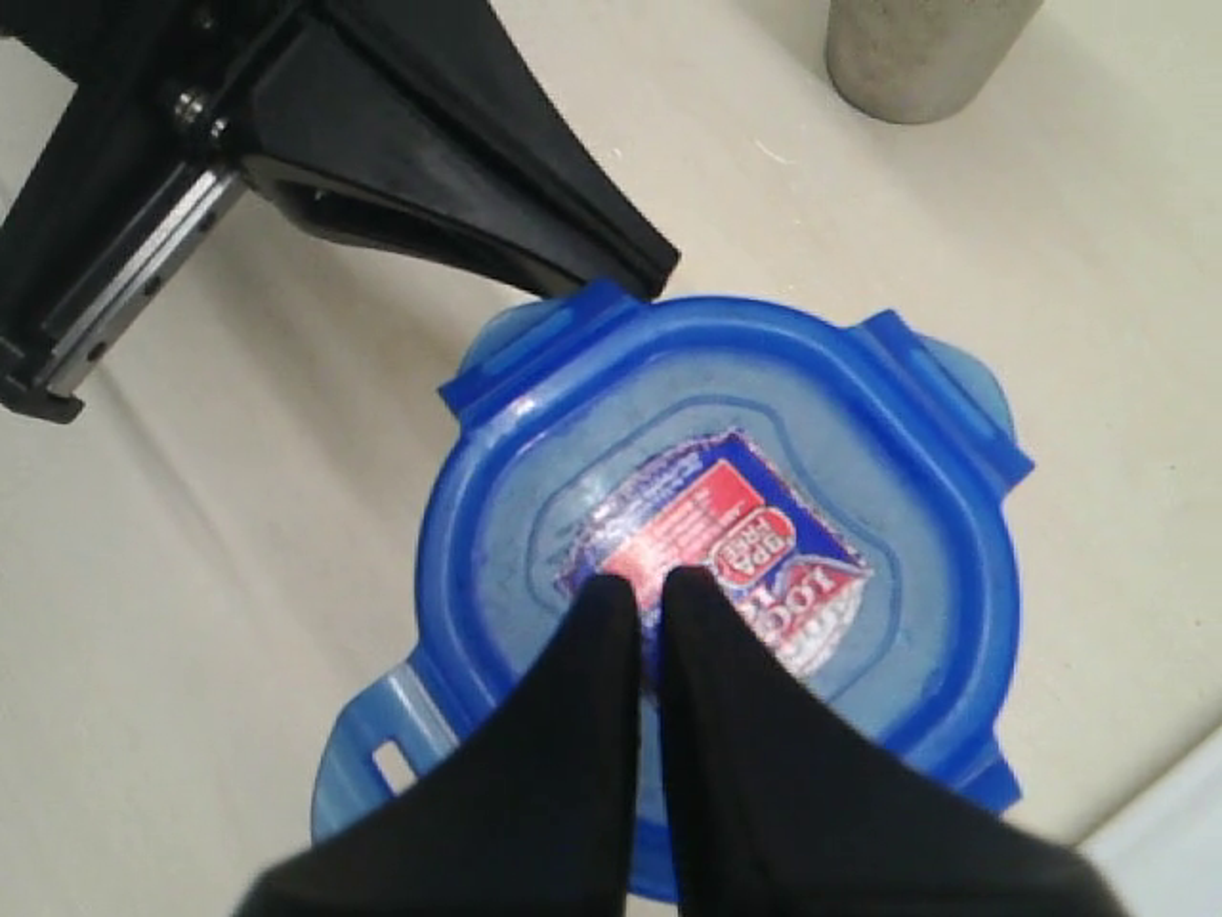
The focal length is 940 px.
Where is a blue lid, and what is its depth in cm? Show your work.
Pixel: (898, 554)
Endpoints: (416, 566), (1011, 539)
Span in pixels = √((1011 − 416)² + (566 − 539)²) = 596 px
Real span ≈ 8.6 cm
Depth = focal length × real span / span in pixels = 940 × 8.6 / 596 = 13.6 cm
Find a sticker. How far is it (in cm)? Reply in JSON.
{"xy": [764, 554], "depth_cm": 13.4}
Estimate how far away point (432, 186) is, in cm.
15.2
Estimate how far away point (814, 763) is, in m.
0.071
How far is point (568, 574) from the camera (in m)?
0.135
